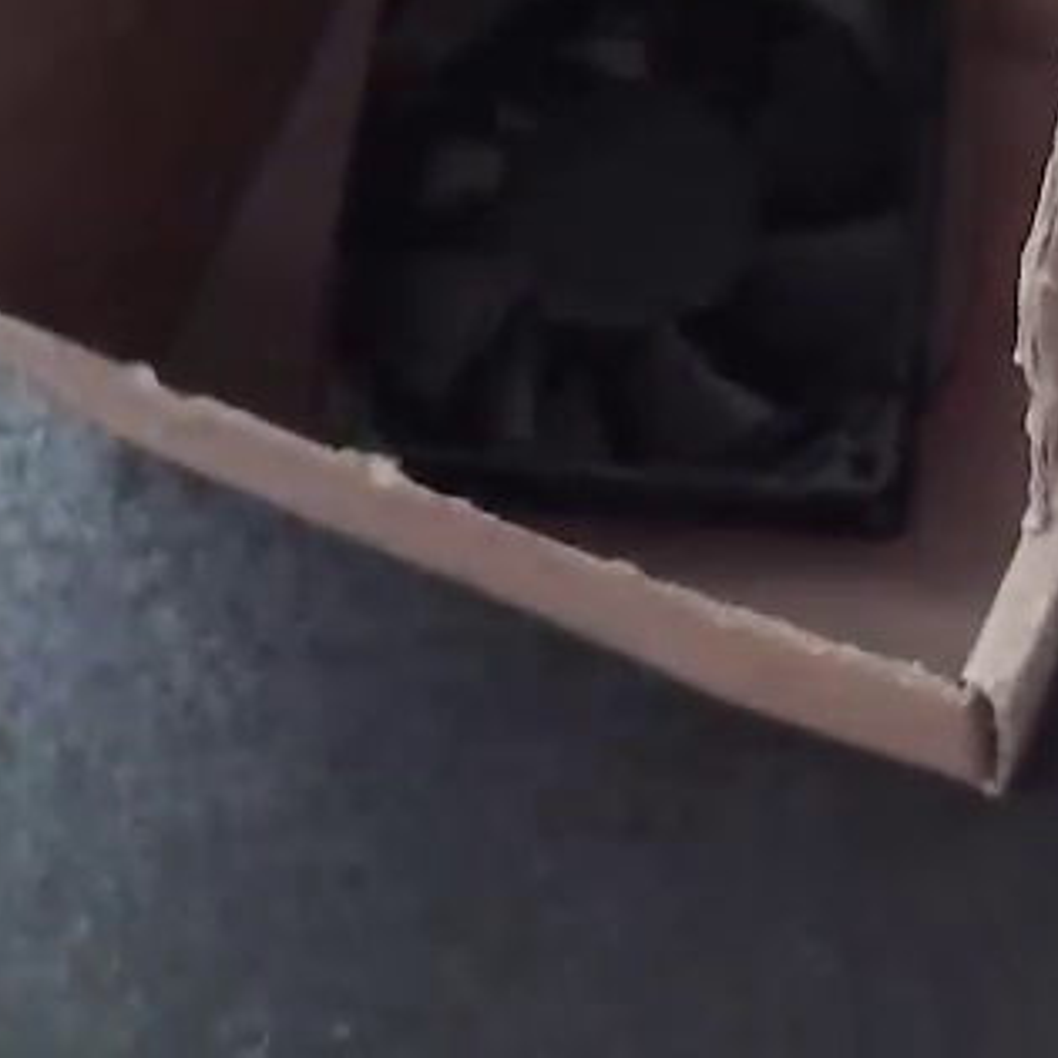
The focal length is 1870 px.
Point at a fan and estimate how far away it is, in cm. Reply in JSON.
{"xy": [643, 183], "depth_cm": 29.3}
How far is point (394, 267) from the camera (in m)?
0.304
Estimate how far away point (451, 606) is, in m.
0.304
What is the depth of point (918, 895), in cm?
26.3
